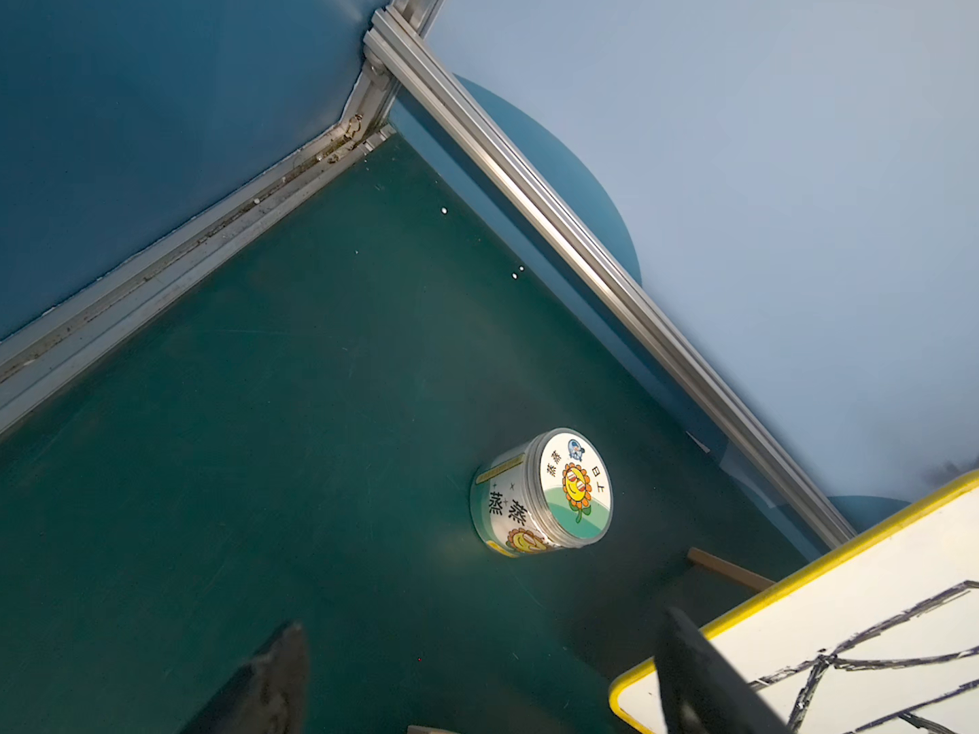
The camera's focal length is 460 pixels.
### What length does the round labelled jar have, in metres? Digits only.
0.111

### The round labelled jar at (543, 493) is how far from the whiteboard at (960, 626), in metres? Digits only.
0.262

